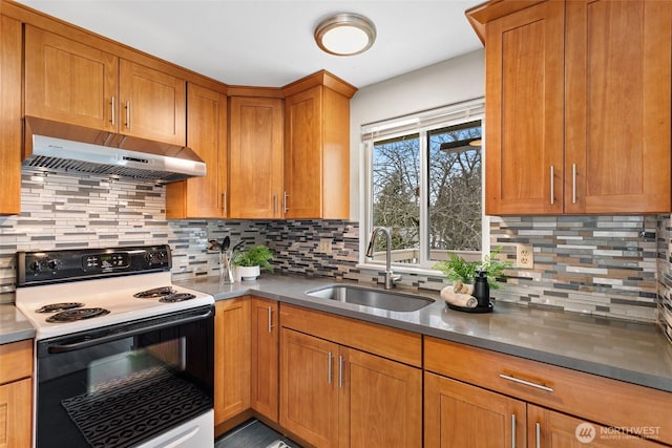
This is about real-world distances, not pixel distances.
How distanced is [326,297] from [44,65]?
77.0 inches

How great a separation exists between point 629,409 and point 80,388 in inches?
78.3

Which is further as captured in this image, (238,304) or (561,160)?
(238,304)

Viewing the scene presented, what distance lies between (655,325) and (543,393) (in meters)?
0.70

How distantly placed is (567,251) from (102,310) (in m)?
2.24

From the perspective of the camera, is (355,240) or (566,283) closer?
(566,283)

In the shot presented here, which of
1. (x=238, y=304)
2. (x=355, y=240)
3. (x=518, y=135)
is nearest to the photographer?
(x=518, y=135)

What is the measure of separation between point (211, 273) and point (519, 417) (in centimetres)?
218

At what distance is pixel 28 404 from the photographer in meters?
1.28

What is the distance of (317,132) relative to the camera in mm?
2230

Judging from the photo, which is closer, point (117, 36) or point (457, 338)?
point (457, 338)

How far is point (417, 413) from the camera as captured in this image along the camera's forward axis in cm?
139

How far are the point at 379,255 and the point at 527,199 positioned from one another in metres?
1.17

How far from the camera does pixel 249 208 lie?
239cm

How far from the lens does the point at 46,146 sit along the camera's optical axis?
56.3 inches

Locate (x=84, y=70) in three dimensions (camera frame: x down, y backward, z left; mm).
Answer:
(-803, -1704, 1317)

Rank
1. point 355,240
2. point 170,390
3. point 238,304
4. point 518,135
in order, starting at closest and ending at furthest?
point 518,135, point 170,390, point 238,304, point 355,240

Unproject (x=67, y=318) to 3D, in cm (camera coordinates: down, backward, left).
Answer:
(41, -140, 115)

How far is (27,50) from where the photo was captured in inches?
60.5

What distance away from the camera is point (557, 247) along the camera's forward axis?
1588 millimetres

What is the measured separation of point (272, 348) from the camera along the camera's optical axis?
1.98m

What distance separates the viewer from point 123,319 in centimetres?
148

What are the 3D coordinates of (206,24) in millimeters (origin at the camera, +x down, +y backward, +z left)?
(-998, -1627, 648)
